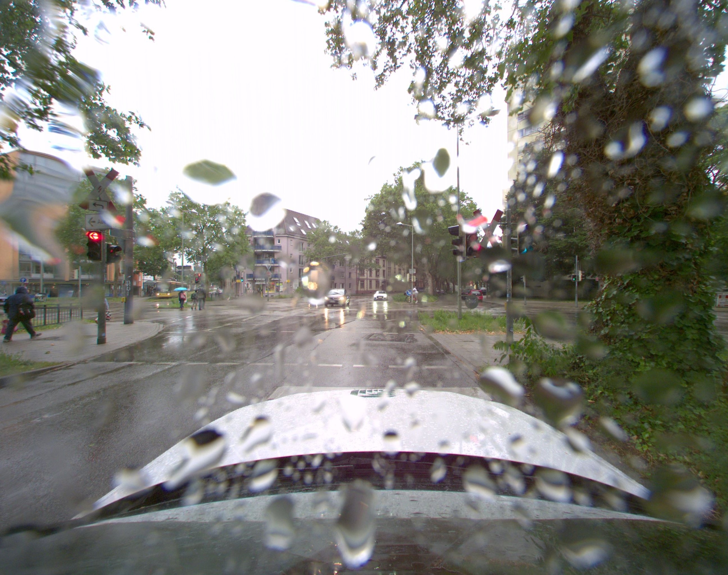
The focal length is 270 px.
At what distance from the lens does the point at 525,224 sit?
6.75 metres

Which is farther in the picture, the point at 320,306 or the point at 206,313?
the point at 320,306

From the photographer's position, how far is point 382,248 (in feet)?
140

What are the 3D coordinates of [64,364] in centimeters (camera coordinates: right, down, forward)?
(-619, 158, 552)

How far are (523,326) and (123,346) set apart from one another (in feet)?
42.3

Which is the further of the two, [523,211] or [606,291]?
[606,291]

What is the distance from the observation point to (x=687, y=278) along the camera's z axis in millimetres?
26343

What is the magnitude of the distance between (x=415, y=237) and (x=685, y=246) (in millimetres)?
24735

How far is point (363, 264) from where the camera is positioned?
62.9m

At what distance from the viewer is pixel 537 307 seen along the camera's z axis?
21.8ft

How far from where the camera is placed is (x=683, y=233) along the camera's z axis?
24559 millimetres

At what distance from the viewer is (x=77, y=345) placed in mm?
7500

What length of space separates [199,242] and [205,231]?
4.01 meters

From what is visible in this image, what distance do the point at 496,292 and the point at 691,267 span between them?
71.2ft

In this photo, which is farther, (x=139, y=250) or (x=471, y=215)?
(x=139, y=250)

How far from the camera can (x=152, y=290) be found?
161ft

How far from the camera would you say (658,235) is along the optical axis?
24205 mm

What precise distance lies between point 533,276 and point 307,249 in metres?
49.1

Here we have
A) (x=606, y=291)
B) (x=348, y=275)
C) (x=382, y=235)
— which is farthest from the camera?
(x=348, y=275)

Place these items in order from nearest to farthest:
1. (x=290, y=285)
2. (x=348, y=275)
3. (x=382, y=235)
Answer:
(x=382, y=235)
(x=290, y=285)
(x=348, y=275)

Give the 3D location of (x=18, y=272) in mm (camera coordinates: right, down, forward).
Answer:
(-53338, -2069, 41484)

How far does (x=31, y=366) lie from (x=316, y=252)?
49.6 meters

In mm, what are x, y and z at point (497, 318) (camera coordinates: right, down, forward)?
(4775, 1216, 10158)
